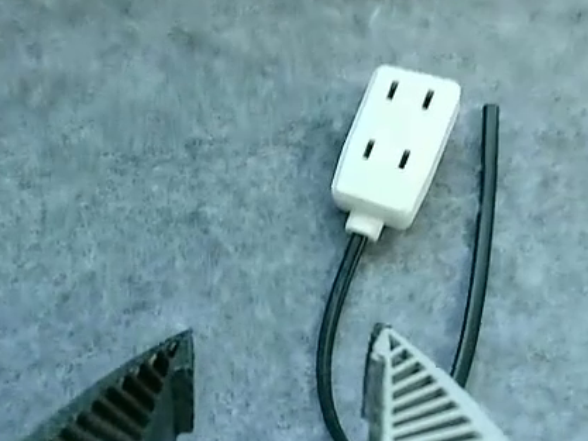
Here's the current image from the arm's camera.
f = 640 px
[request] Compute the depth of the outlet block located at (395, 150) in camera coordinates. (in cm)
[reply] Roughly 21.2 cm from the viewpoint.
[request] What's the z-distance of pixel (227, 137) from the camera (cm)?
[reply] That's 23.0 cm.
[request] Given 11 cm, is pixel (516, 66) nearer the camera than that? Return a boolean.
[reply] False
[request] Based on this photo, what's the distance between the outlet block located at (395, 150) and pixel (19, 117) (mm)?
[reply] I'd say 132 mm.
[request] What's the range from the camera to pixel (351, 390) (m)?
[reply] The camera is 0.203 m from pixel (351, 390).
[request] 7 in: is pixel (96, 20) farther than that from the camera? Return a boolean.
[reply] True
